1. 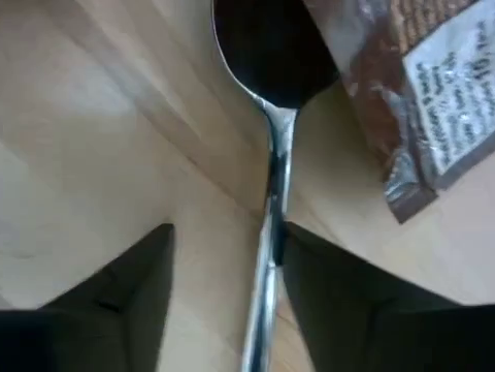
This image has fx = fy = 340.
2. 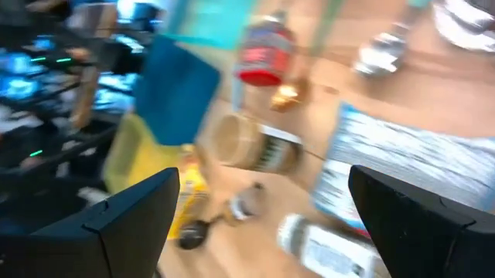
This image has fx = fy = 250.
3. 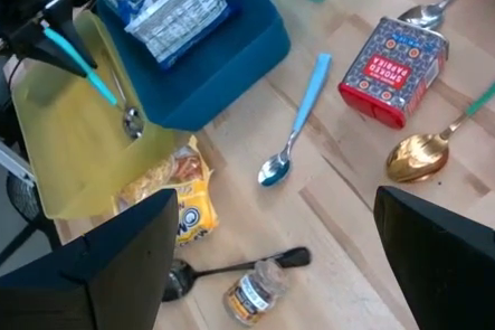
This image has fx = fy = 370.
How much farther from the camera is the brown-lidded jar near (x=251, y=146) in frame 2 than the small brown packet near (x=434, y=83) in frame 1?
17.2 cm

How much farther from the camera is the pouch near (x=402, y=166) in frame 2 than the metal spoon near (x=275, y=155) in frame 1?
10.7 cm

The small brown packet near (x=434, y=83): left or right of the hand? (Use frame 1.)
right

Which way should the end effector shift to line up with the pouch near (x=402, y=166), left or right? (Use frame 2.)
right

